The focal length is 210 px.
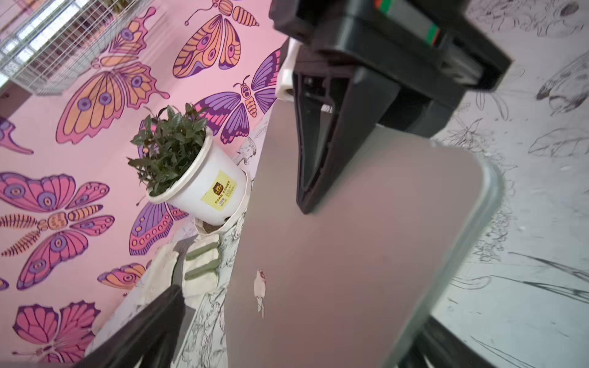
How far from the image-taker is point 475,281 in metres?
0.184

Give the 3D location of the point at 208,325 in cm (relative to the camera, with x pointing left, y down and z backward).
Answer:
(12.0, 21.2, -32.2)

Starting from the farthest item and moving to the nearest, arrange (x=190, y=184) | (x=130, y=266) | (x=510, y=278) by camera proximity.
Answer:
(x=130, y=266) → (x=190, y=184) → (x=510, y=278)

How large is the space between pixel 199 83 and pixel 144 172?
10.87 inches

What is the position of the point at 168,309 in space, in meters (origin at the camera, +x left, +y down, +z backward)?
(0.044, 0.046, -0.079)

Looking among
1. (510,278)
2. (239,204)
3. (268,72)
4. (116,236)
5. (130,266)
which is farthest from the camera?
(268,72)

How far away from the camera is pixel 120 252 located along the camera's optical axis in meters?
0.499

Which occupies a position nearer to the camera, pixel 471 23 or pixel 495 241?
pixel 471 23

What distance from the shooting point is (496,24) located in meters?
0.316

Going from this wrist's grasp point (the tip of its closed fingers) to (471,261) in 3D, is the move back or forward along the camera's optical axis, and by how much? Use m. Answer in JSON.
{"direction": "forward", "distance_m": 0.098}

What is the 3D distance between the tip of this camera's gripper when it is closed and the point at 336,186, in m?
0.054

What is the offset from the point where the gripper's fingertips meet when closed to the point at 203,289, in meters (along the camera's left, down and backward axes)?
(0.140, 0.124, -0.258)

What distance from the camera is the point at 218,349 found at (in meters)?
0.291

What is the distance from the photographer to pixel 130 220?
0.498 metres

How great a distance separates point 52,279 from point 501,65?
2.349 ft

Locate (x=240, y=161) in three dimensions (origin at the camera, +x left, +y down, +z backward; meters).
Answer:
(0.115, -0.047, -0.536)

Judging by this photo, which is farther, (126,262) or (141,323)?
(126,262)

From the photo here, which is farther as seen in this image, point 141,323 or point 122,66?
point 122,66

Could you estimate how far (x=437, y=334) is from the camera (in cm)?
6.9

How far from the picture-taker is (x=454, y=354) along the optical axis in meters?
0.063

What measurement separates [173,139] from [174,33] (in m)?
0.297

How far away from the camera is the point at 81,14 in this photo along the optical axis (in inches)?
13.95

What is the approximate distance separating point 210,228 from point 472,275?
0.420 m

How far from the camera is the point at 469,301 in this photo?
18.0cm

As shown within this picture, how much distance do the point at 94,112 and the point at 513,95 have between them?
68.6 centimetres

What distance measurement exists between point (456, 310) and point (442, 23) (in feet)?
0.718

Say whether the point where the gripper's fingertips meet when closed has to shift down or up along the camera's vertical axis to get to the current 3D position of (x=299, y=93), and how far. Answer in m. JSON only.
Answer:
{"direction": "up", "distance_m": 0.093}
